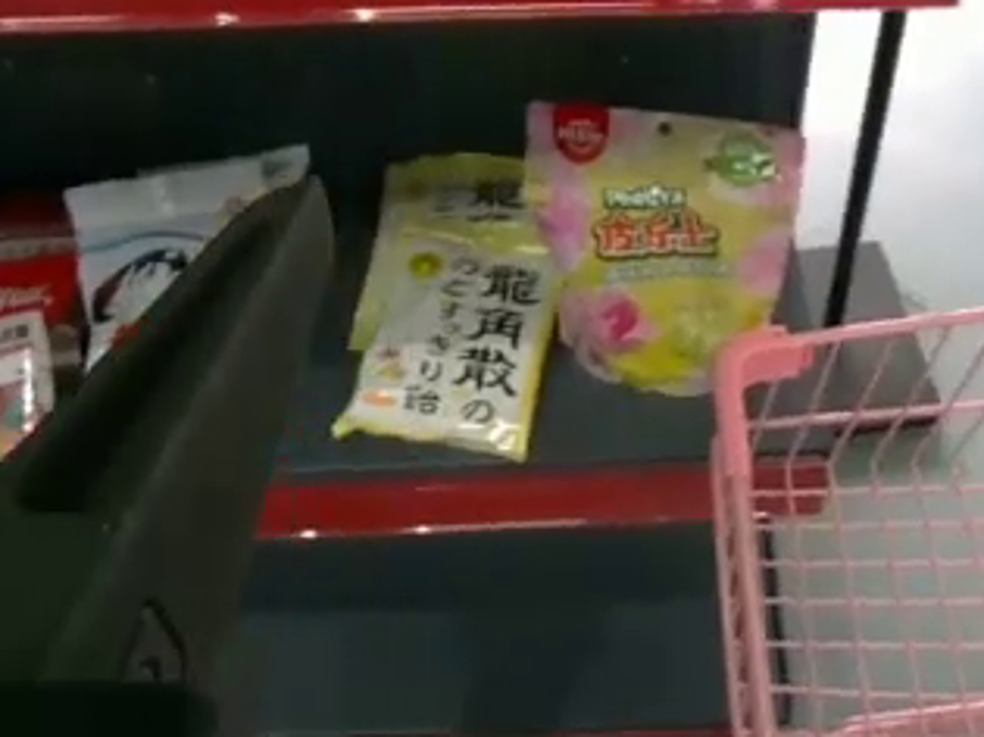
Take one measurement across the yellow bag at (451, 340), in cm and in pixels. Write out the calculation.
Physical span ~ 11.8 cm
Endpoints: (380, 330), (544, 353)
Apparent span = sqrt((544 - 380)**2 + (353 - 330)**2) = 166 px
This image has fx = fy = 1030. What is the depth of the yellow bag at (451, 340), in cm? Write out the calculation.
Depth = focal length * physical span / apparent span = 1030 * 11.8 / 166 = 73.2 cm
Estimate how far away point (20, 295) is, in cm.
73.4
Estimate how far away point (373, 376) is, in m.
0.712
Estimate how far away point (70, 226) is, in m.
0.824
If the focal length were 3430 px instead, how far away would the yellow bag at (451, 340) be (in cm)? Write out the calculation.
Depth = focal length * physical span / apparent span = 3430 * 11.8 / 166 = 243.8 cm
